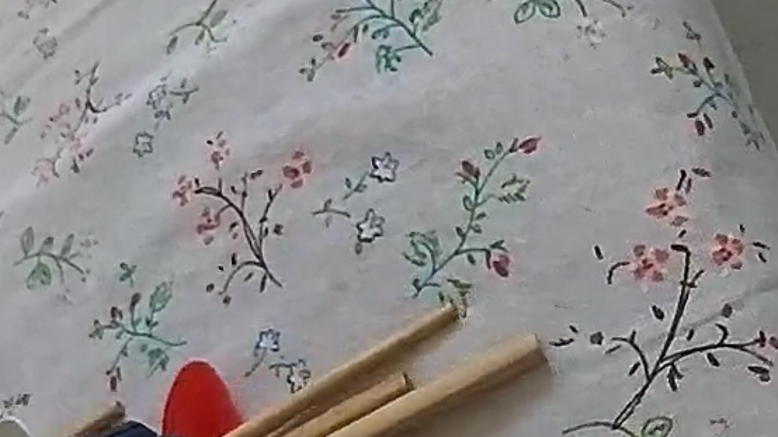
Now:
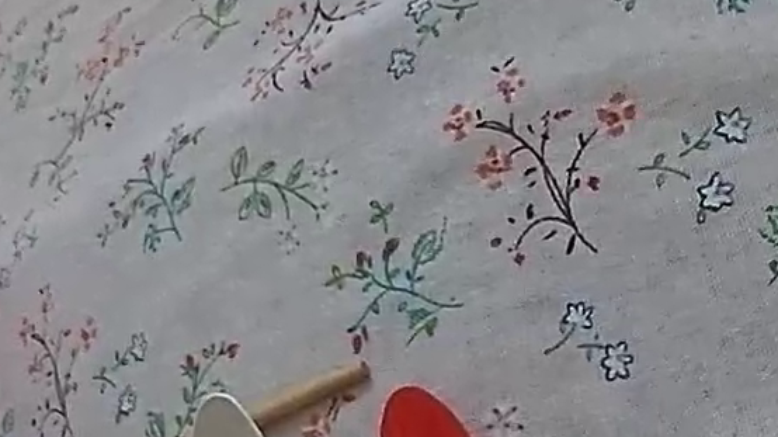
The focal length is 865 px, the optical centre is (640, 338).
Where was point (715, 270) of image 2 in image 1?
[370, 292]
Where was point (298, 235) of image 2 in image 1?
[70, 297]
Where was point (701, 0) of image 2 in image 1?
[364, 64]
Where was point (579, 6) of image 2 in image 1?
[273, 81]
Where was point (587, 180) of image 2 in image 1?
[274, 227]
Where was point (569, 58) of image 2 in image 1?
[262, 127]
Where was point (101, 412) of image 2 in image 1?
out of view
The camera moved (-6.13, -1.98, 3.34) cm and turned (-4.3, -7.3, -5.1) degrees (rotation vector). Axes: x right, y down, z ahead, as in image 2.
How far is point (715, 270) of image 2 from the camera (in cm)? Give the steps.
Match in image 1: (370, 292)
Lens distortion: too large to triangulate
Depth ≈ 20.6 cm
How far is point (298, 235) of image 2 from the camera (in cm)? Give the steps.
Match in image 1: (70, 297)
Lens distortion: too large to triangulate
Depth ≈ 24.3 cm
